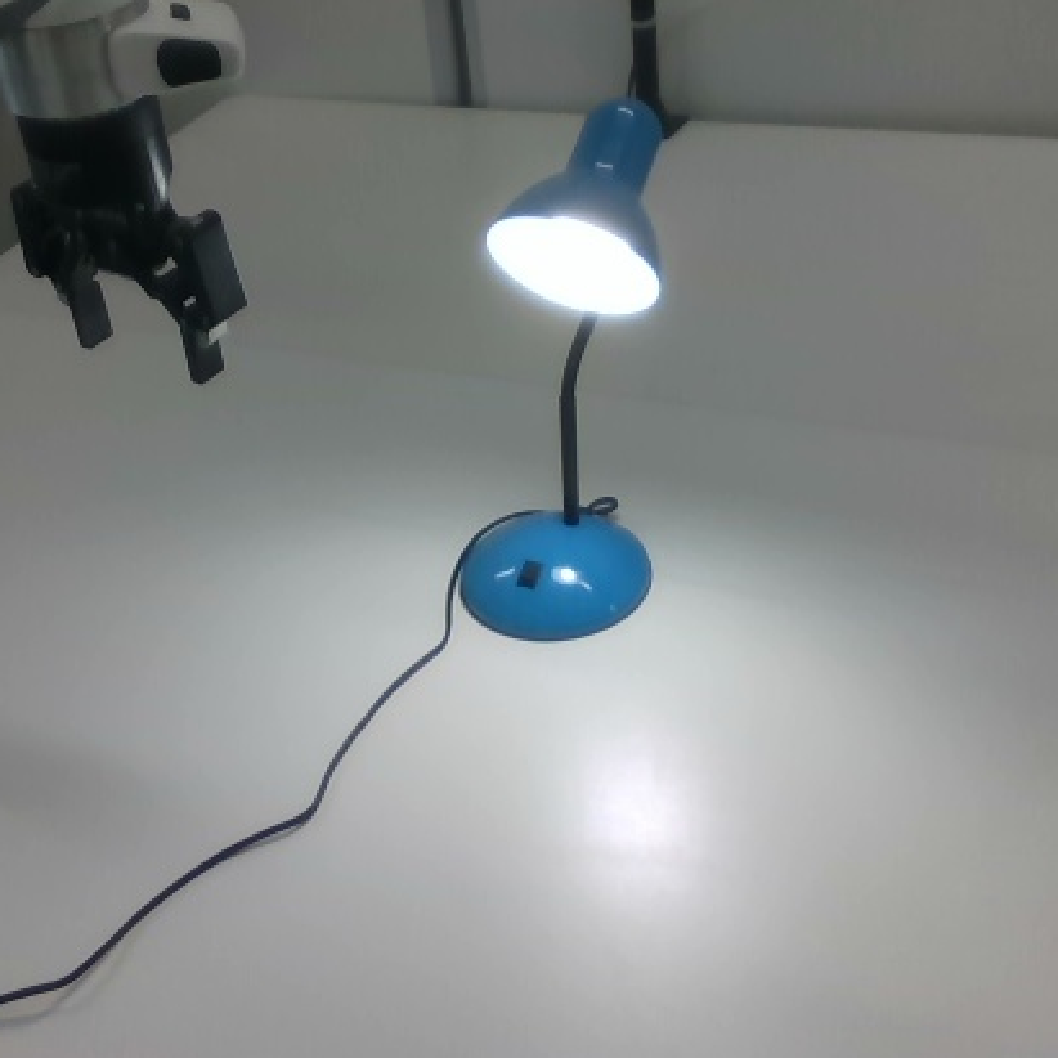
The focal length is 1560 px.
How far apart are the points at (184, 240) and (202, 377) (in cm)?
9.4
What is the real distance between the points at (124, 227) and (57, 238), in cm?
9.2
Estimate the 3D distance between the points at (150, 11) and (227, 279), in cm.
14.6
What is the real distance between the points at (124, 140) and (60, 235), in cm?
13.0
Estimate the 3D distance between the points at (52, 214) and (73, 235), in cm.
3.6
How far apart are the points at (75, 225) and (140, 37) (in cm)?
13.0
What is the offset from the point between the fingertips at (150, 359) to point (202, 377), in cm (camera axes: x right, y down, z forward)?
3.5, 1.2, -3.4
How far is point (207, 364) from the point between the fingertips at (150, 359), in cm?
5.7
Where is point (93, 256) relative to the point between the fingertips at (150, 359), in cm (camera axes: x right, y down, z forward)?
-2.5, -5.6, -4.0
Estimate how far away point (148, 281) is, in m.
0.86
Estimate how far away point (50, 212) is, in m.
0.90
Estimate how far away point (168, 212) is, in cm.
85.1
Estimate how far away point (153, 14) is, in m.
0.80
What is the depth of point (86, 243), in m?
0.87
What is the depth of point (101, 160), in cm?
81.4
